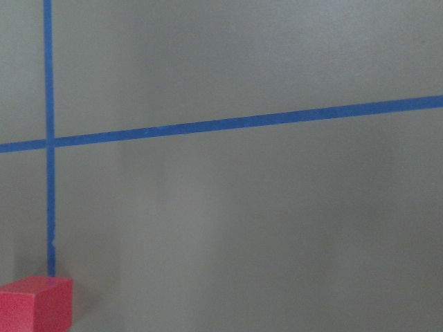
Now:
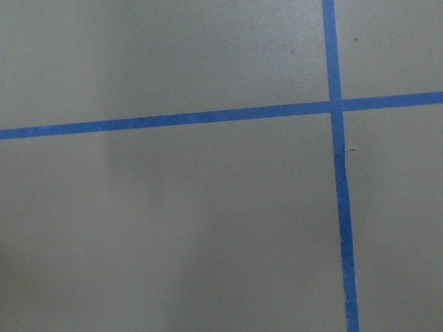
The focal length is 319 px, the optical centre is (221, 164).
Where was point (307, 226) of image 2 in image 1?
[439, 224]
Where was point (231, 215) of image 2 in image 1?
[354, 213]
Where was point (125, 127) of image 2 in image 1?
[238, 125]
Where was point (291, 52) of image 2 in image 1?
[416, 42]
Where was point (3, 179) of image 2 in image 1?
[117, 179]
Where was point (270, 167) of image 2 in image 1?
[397, 163]
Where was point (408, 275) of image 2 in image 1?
out of view
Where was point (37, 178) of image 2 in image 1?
[150, 177]
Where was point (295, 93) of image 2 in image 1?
[422, 84]
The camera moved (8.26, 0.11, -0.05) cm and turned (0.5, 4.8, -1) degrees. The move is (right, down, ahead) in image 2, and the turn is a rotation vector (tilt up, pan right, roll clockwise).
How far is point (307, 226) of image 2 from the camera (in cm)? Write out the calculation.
Same point in image 1: (439, 224)
Lens distortion: small
With the camera's turn undone = (439, 224) rotated by (-0.5, -4.8, 1) degrees = (401, 227)
Parallax in x = 401 − 307 = 94 px
Pixels from centre = 401 − 221 = 180 px
Depth = (focal length × move right − pixels from centre × move ahead) / parallax = (319 × 8.26 − 180 × (-0.05)) / 94 = (2634.94 − (-9)) / 94 = 2643.94 / 94 = 28.1 cm
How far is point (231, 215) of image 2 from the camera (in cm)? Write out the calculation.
Same point in image 1: (354, 213)
Lens distortion: small
With the camera's turn undone = (354, 213) rotated by (-0.5, -4.8, 1) degrees = (323, 216)
Parallax in x = 323 − 231 = 92 px
Pixels from centre = 323 − 221 = 102 px
Depth = (focal length × move right − pixels from centre × move ahead) / parallax = (319 × 8.26 − 102 × (-0.05)) / 92 = (2634.94 − (-5.1)) / 92 = 2640.04 / 92 = 28.7 cm
